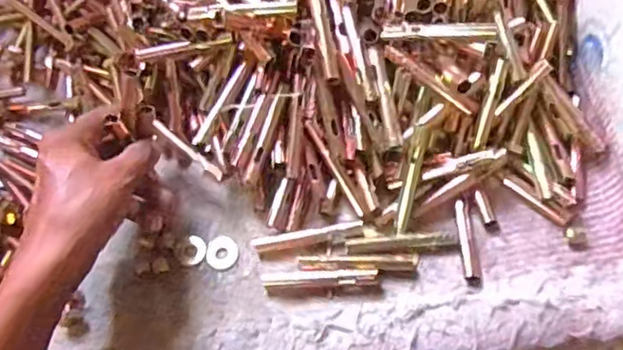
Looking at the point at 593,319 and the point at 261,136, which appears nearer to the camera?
the point at 593,319

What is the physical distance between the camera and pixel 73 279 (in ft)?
1.244

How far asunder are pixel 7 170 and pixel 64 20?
5.87 inches

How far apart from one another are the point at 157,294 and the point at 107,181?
112 mm

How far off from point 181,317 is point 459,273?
209 mm

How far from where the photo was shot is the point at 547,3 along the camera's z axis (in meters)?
0.482

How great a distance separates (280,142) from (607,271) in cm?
25.9

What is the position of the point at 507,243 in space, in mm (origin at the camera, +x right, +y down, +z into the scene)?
(147, 51, 452)

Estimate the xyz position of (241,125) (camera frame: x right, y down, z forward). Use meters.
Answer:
(-0.056, -0.039, 0.478)

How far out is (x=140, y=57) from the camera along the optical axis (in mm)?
495

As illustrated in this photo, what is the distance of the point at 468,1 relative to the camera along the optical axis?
465mm

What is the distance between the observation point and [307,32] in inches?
19.48

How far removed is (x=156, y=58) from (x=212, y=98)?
0.061 meters

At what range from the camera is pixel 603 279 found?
0.432 metres

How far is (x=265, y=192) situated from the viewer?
18.88 inches

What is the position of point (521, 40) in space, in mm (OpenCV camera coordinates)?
(165, -105, 472)

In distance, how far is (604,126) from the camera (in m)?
0.452

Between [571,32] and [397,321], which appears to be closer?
[397,321]

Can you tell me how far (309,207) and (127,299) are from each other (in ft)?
0.515

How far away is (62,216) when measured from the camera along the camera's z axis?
1.209ft
